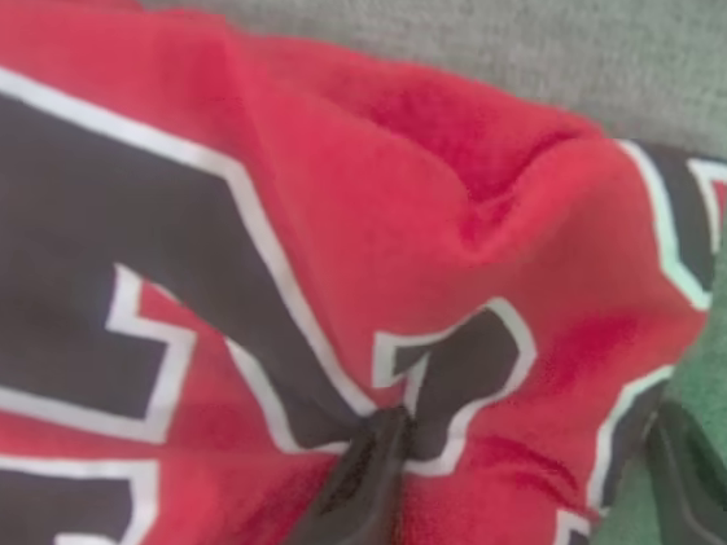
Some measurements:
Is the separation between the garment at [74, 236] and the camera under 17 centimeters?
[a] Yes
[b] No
a
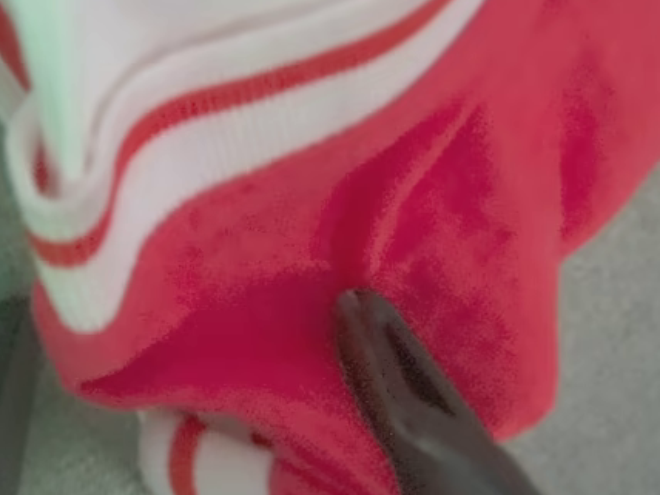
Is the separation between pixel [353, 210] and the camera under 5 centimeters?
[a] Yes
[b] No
b
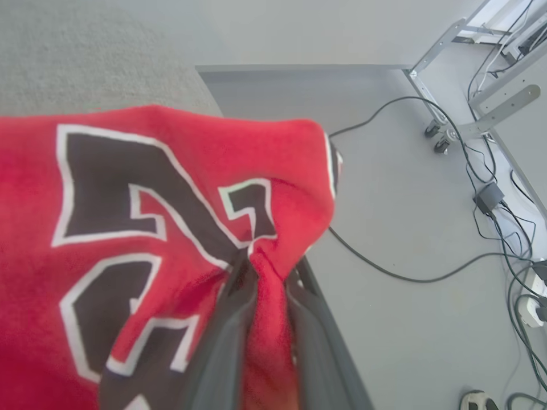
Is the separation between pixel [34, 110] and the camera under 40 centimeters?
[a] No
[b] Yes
b
